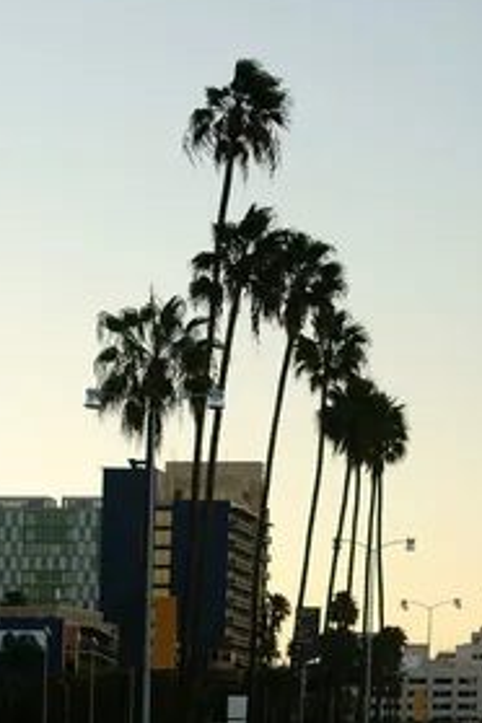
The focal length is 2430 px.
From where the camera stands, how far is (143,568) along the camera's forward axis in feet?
257

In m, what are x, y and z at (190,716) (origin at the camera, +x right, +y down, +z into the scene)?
(-1.55, 10.86, 74.29)

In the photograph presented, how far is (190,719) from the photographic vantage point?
245ft

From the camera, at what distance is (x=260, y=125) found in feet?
245

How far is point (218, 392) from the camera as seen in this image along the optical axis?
7247 cm

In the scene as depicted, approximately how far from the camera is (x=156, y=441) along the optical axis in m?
76.9

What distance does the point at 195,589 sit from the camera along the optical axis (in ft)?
237

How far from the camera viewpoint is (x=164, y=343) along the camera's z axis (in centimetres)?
7728

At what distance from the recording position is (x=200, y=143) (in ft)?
246

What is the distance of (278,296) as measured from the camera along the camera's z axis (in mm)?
77486
